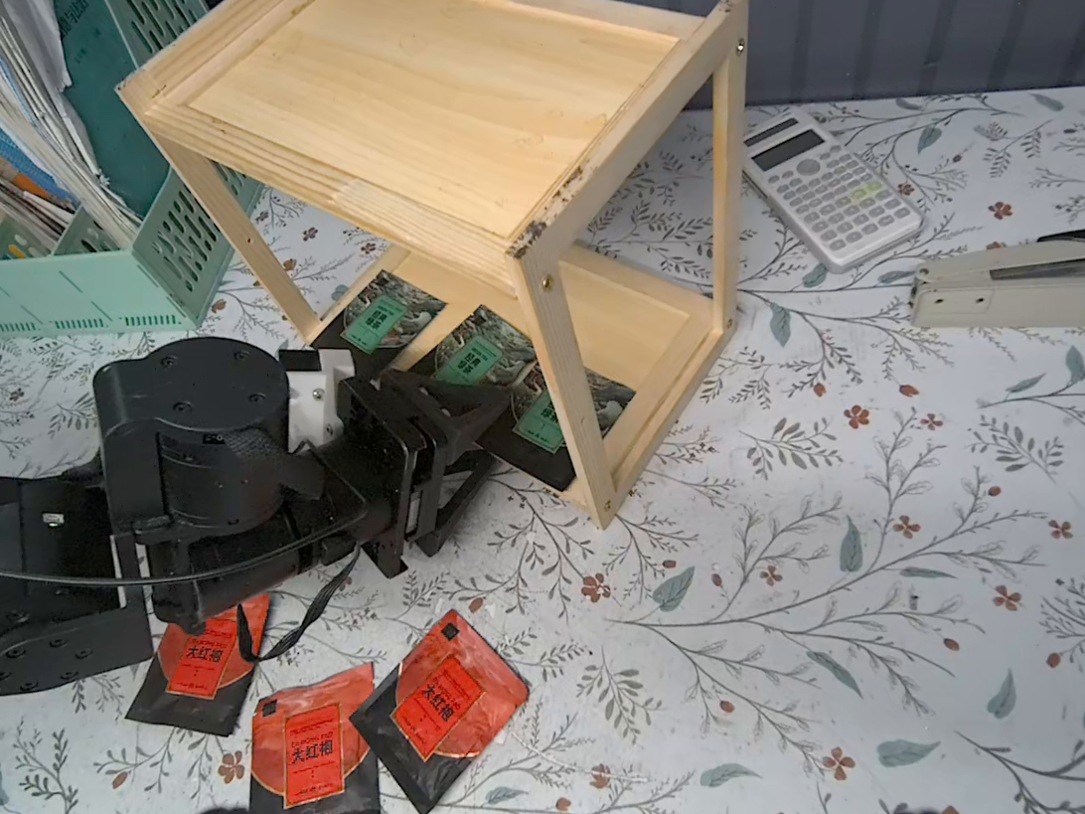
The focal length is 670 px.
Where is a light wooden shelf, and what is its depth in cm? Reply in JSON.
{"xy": [423, 97], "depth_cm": 34.8}
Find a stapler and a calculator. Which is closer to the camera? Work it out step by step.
Stapler: pixel (1044, 289), depth ≈ 45.1 cm
Calculator: pixel (831, 185), depth ≈ 54.5 cm
Depths: 45.1 < 54.5
Closer: stapler
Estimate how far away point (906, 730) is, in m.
0.359
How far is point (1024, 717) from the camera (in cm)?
35.2
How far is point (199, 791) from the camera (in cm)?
41.6
